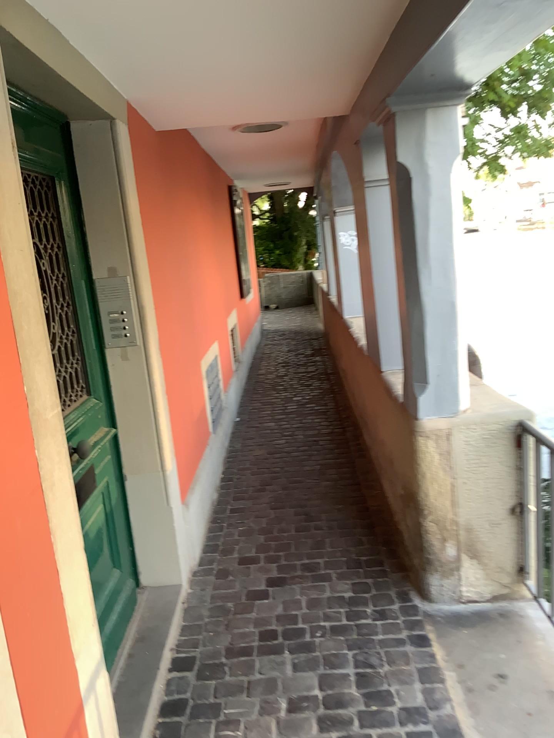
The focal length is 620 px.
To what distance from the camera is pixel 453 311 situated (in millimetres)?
2232

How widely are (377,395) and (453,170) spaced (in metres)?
1.42

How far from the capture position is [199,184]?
4570 millimetres

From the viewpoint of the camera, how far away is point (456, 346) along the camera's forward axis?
226 centimetres

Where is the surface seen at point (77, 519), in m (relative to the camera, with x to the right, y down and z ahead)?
(-0.52, 0.39, 1.60)

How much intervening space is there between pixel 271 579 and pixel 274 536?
0.39 m

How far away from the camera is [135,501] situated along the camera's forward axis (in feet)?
8.39

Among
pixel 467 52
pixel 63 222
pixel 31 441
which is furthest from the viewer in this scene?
pixel 63 222

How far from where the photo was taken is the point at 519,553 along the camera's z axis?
2.39 metres

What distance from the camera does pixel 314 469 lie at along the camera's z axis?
3.89m

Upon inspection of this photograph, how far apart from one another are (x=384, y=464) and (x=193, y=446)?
41.8 inches

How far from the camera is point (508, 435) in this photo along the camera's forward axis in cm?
230

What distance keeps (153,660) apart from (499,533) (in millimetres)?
1366

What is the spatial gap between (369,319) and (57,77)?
6.48 ft

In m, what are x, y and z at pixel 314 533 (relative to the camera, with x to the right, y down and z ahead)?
(0.18, 0.83, 3.07)

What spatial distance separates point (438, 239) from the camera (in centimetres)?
217

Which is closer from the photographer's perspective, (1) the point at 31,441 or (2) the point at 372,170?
(1) the point at 31,441

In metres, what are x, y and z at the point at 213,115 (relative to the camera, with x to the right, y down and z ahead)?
(-0.30, -1.17, 2.86)

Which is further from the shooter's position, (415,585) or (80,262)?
(415,585)

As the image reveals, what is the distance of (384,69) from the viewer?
1.96m

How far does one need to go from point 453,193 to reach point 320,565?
1675 mm

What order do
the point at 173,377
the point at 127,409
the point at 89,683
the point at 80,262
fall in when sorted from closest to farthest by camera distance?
the point at 89,683, the point at 80,262, the point at 127,409, the point at 173,377

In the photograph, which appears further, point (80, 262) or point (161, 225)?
point (161, 225)
